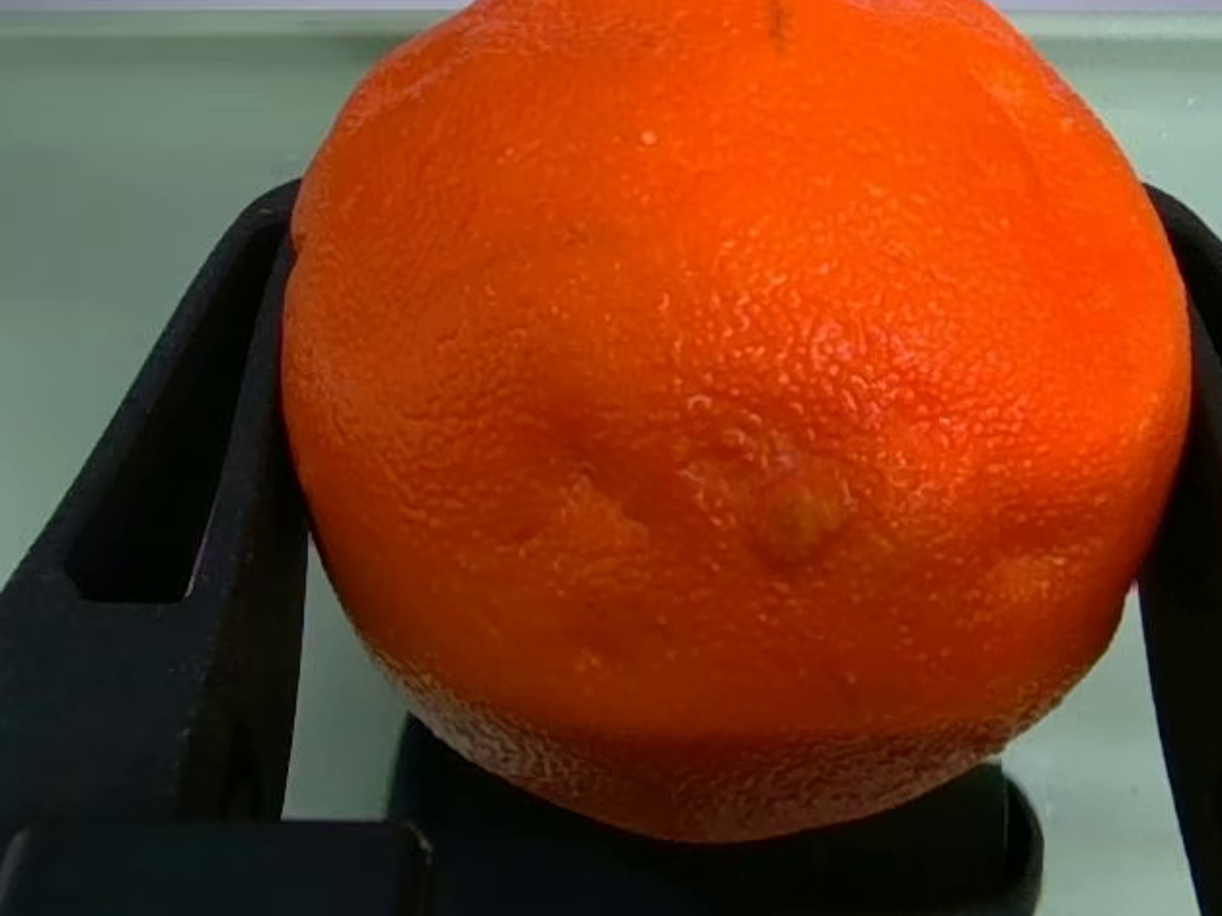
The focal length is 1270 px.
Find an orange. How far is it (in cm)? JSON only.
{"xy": [731, 382], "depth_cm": 7.4}
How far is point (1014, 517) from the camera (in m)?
0.08
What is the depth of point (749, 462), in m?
0.07
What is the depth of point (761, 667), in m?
0.08
